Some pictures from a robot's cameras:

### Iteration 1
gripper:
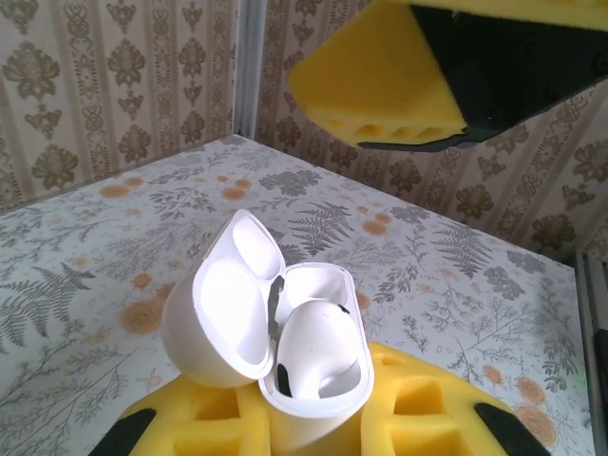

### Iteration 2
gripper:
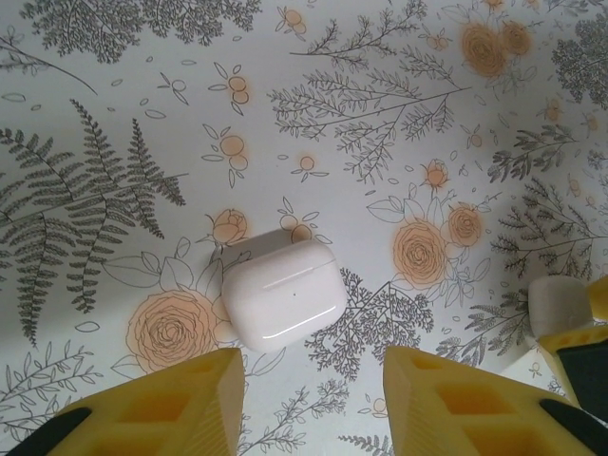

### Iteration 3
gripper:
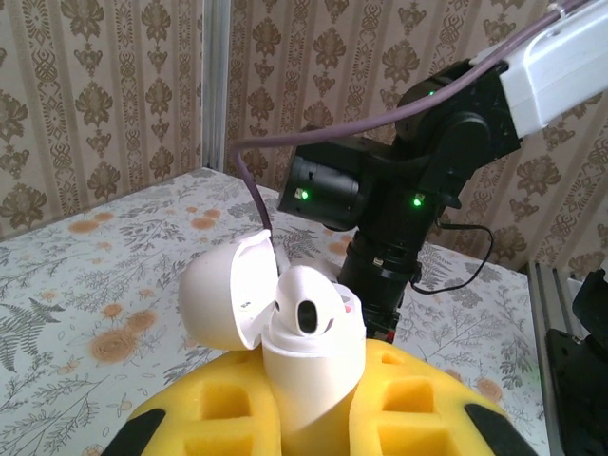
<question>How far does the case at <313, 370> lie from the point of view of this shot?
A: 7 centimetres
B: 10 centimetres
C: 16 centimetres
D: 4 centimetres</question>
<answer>A</answer>
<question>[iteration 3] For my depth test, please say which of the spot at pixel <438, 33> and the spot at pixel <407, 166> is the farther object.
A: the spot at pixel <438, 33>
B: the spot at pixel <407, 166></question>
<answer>A</answer>
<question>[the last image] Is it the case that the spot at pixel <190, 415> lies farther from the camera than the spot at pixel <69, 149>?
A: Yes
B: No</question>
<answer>B</answer>
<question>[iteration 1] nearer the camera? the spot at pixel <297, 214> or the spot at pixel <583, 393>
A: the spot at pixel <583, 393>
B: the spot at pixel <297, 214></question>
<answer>A</answer>
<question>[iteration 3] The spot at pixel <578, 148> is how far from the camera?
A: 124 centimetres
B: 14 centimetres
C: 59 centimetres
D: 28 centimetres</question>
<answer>C</answer>
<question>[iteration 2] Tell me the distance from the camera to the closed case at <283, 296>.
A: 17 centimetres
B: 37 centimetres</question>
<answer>A</answer>
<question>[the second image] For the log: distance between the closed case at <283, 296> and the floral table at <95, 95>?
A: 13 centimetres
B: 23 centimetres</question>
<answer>A</answer>
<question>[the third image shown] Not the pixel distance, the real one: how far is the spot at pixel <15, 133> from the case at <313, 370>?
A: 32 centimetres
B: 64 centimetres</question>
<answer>B</answer>
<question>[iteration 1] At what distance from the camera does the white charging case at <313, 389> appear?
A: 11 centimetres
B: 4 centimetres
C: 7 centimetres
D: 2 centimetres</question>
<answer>C</answer>
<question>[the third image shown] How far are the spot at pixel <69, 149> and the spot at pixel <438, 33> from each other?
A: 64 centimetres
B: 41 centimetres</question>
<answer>A</answer>
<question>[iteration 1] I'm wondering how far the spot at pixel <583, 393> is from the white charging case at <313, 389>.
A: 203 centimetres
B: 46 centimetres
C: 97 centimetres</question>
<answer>B</answer>
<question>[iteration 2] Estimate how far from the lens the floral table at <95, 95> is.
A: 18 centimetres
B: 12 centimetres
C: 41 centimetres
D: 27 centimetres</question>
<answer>A</answer>
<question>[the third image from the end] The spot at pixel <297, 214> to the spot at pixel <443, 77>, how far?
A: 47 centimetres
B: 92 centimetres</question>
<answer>A</answer>
